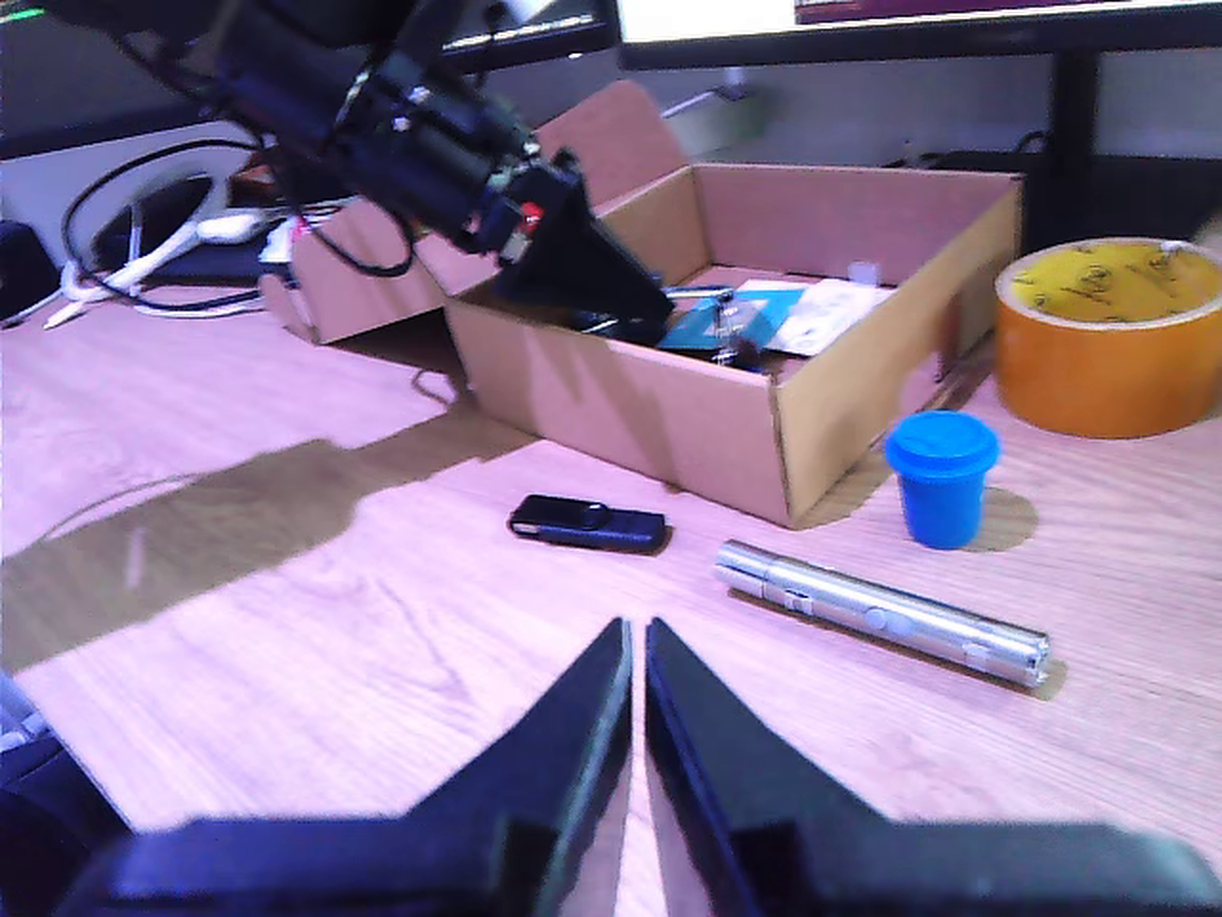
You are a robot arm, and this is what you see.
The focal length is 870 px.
### Judging by the image, how wide do you think the blue cup at (942, 478) is? Reply in plain English.
32 mm wide.

### To grasp the silver flashlight at (883, 610), what opening width is needed? Reply in plain English.
About 18 mm.

### I need the length of the silver flashlight at (883, 610). Reply in plain English.
Best guess, 112 mm.

### Which has the larger depth value, the black stick-like gadget at (589, 522) or the blue cup at (942, 478)? Reply in plain English.
I think the black stick-like gadget.

### Tell which is farther away: the tan tape roll at (1106, 335) or the silver flashlight at (883, 610). Reply in plain English.
It would be the tan tape roll.

